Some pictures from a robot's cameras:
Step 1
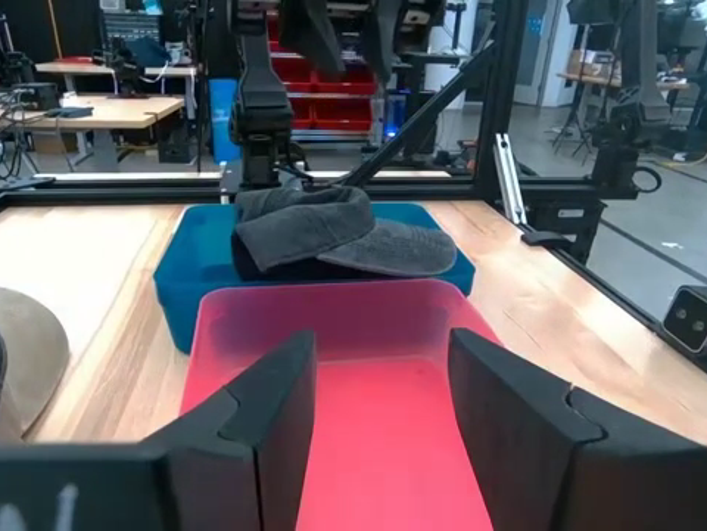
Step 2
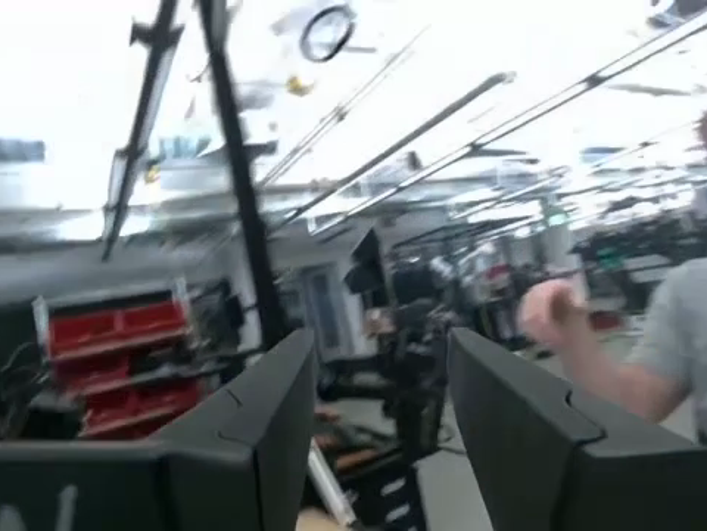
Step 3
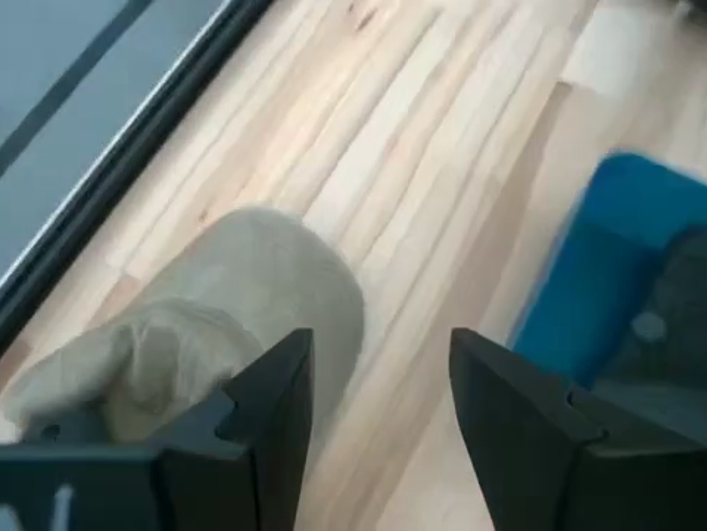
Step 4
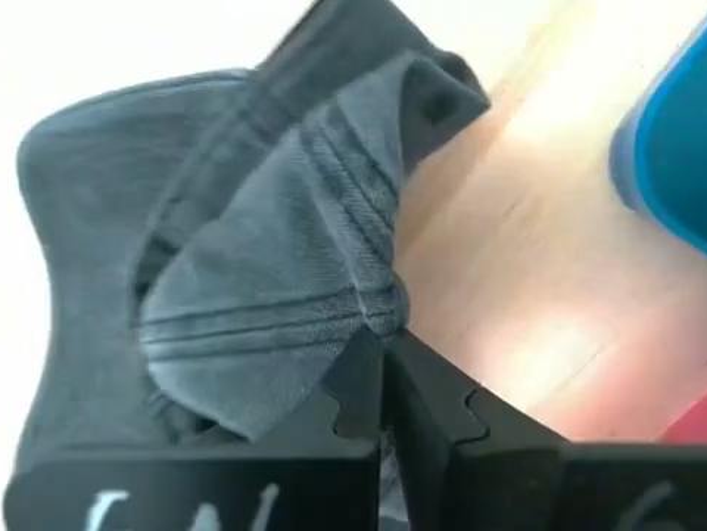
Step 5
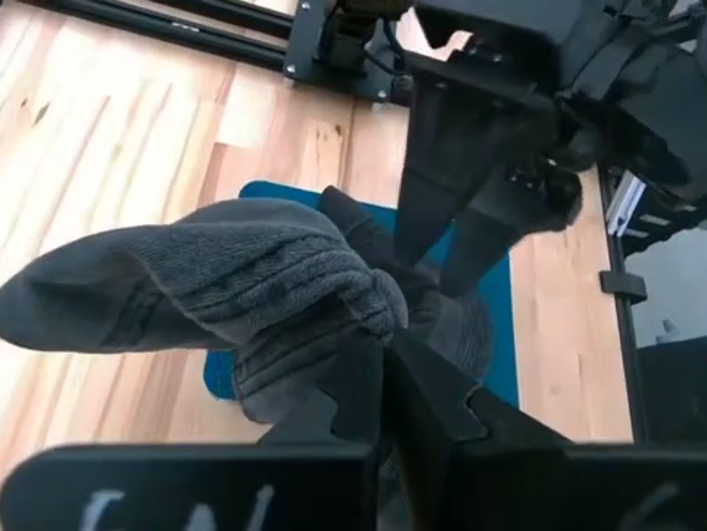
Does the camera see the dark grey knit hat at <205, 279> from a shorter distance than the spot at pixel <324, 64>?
Yes.
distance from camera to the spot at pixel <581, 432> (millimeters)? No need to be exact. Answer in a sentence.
The camera sees the spot at pixel <581, 432> at a depth of 478 millimetres.
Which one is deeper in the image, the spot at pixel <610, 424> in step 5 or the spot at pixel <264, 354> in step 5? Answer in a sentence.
Looking at the spot at pixel <264, 354> in step 5 and the spot at pixel <610, 424> in step 5, the one further back is the spot at pixel <610, 424> in step 5.
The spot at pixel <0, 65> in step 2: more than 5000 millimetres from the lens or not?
No.
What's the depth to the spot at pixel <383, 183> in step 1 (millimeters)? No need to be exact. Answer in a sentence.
The spot at pixel <383, 183> in step 1 lies at roughly 798 millimetres from the camera.
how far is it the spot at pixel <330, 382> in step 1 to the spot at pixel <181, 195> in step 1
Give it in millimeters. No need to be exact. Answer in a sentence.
The vector from the spot at pixel <330, 382> in step 1 to the spot at pixel <181, 195> in step 1 has a length of 482 millimetres.
